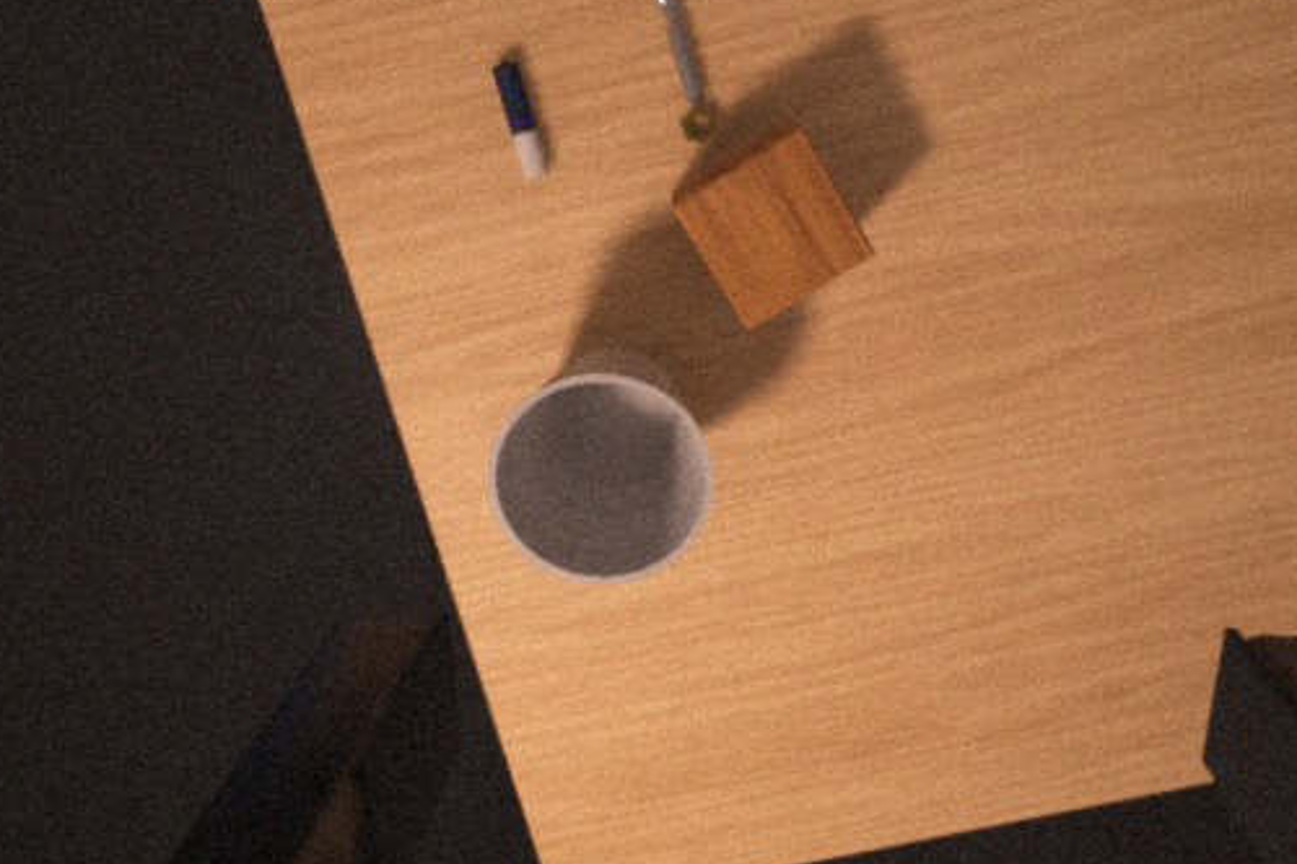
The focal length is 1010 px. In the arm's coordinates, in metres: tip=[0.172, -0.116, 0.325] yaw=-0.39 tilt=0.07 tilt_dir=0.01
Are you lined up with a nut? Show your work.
Nut: pixel (706, 133)
Spot straight below the gripper: (726, 269)
Offset right in the picture ≈ -0.006 m
Offset up in the picture ≈ 0.046 m
Picture right, in the arm's axes = (cos(yaw), sin(yaw)) = (cos(-0.39), sin(-0.39)) = (0.925, -0.380)
Picture up, in the arm's axes = (-sin(yaw), cos(yaw)) = (0.380, 0.925)
Move = offset right × picture right + offset up × picture up = -0.006 × (0.925, -0.380) + 0.046 × (0.380, 0.925) = (0.012, 0.045) m
New position = tip + move = (0.172, -0.116) + (0.012, 0.045) = (0.184, -0.071) m
Distance to move = √(0.012² + 0.045²) = 0.047 m
Lined up (within 0.02 m)? 0.047 ≥ 0.02, so no
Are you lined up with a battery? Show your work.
Battery: pixel (520, 118)
Spot straight below the gripper: (726, 269)
Offset right in the picture ≈ -0.079 m
Offset up in the picture ≈ 0.053 m
Picture right, in the arm's axes = (cos(yaw), sin(yaw)) = (cos(-0.39), sin(-0.39)) = (0.925, -0.380)
Picture up, in the arm's axes = (-sin(yaw), cos(yaw)) = (0.380, 0.925)
Move = offset right × picture right + offset up × picture up = -0.079 × (0.925, -0.380) + 0.053 × (0.380, 0.925) = (-0.053, 0.079) m
New position = tip + move = (0.172, -0.116) + (-0.053, 0.079) = (0.119, -0.037) m
Distance to move = √((-0.053)² + 0.079²) = 0.095 m
Lined up (within 0.02 m)? 0.095 ≥ 0.02, so no
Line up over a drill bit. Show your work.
Drill bit: pixel (670, 16)
Spot straight below the gripper: (726, 269)
Offset right in the picture ≈ -0.020 m
Offset up in the picture ≈ 0.090 m
Picture right, in the arm's axes = (cos(yaw), sin(yaw)) = (cos(-0.39), sin(-0.39)) = (0.925, -0.380)
Picture up, in the arm's axes = (-sin(yaw), cos(yaw)) = (0.380, 0.925)
Move = offset right × picture right + offset up × picture up = -0.020 × (0.925, -0.380) + 0.090 × (0.380, 0.925) = (0.016, 0.091) m
New position = tip + move = (0.172, -0.116) + (0.016, 0.091) = (0.188, -0.025) m
Distance to move = √(0.016² + 0.091²) = 0.092 m
Lined up already (within 0.02 m)? 0.092 ≥ 0.02, so no
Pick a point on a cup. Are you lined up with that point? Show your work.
Cup: pixel (603, 470)
Spot straight below the gripper: (726, 269)
Offset right in the picture ≈ -0.052 m
Offset up in the picture ≈ -0.098 m
Picture right, in the arm's axes = (cos(yaw), sin(yaw)) = (cos(-0.39), sin(-0.39)) = (0.925, -0.380)
Picture up, in the arm's axes = (-sin(yaw), cos(yaw)) = (0.380, 0.925)
Move = offset right × picture right + offset up × picture up = -0.052 × (0.925, -0.380) + (-0.098) × (0.380, 0.925) = (-0.085, -0.071) m
New position = tip + move = (0.172, -0.116) + (-0.085, -0.071) = (0.087, -0.187) m
Distance to move = √((-0.085)² + (-0.071)²) = 0.111 m
Lined up (within 0.02 m)? 0.111 ≥ 0.02, so no
